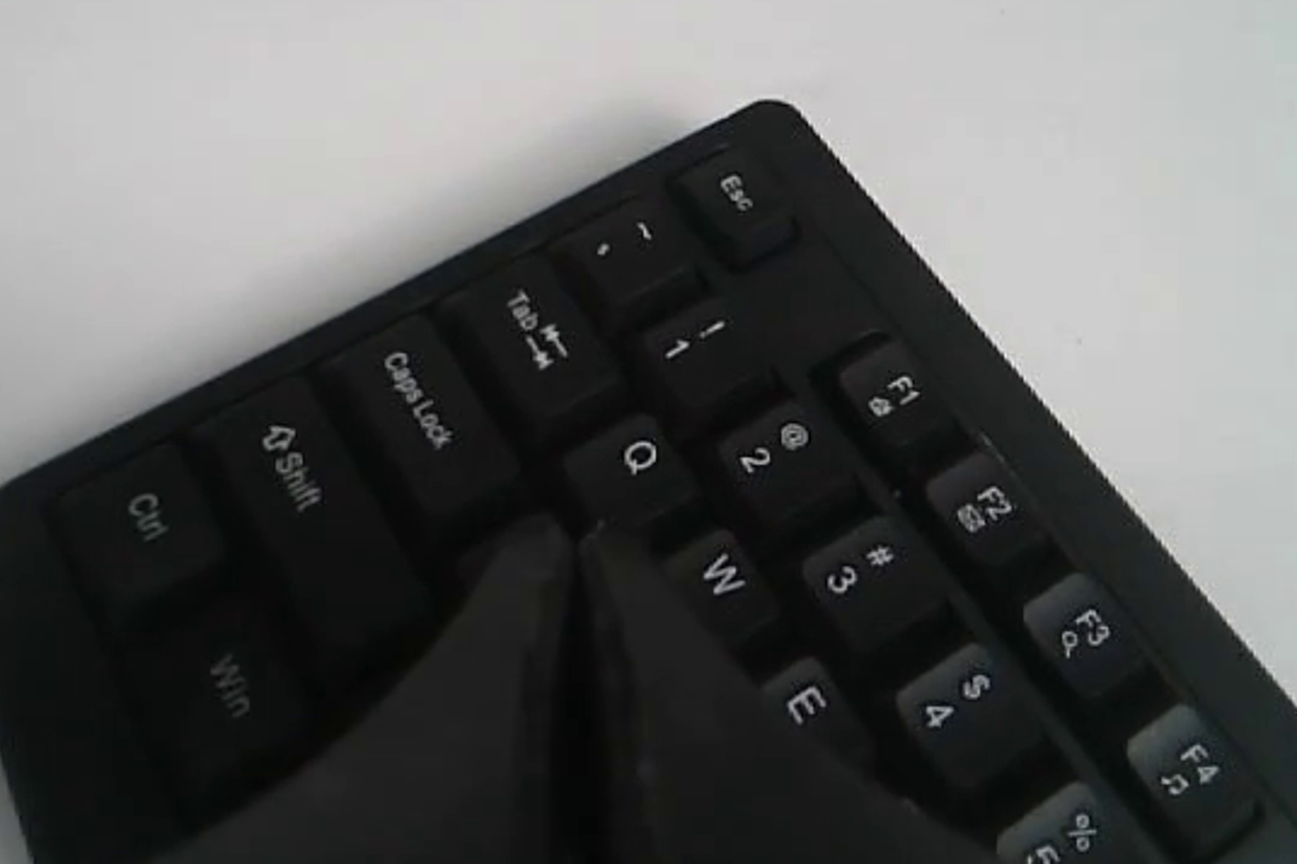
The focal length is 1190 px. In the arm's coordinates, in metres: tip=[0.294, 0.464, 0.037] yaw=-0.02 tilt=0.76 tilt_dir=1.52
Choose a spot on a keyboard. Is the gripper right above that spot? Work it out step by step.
Keyboard: pixel (707, 354)
Where the gripper would land: (547, 727)
Error right in the picture ≈ 0.020 m
Error up in the picture ≈ 0.048 m
Picture right, in the arm's axes = (cos(yaw), sin(yaw)) = (cos(-0.02), sin(-0.02)) = (1.000, -0.020)
Picture up, in the arm's axes = (-sin(yaw), cos(yaw)) = (0.020, 1.000)
Move = error right * picture right + error up * picture up = 0.020 * (1.000, -0.020) + 0.048 * (0.020, 1.000) = (0.021, 0.048) m
Target = tip + move = (0.294, 0.464) + (0.021, 0.048) = (0.315, 0.512) m
Distance to move = sqrt(0.021^2 + 0.048^2) = 0.052 m
Lined up (within 0.02 m)? 0.052 >= 0.02, so no
